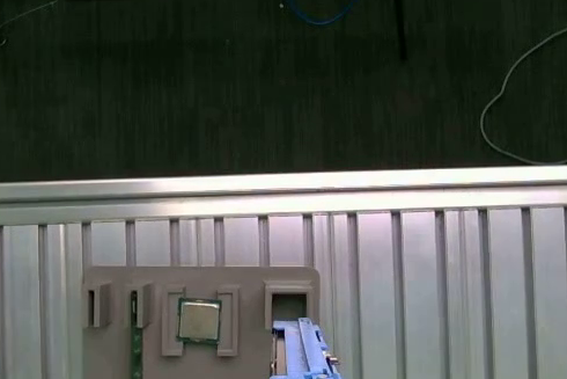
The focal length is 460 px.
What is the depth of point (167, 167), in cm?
123.3
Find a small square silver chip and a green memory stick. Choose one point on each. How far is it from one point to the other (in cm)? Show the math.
Small square silver chip: pixel (199, 321), depth ≈ 38.5 cm
Green memory stick: pixel (137, 351), depth ≈ 38.5 cm
Difference across the image ≈ 5.9 cm
Depth difference = 38.5 − 38.5 = 0.0 cm
Total distance = √(difference across the image² + depth difference²) = √(5.9² + 0.0²) = 5.9 cm
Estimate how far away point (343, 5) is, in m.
1.248
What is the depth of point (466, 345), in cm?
40.8
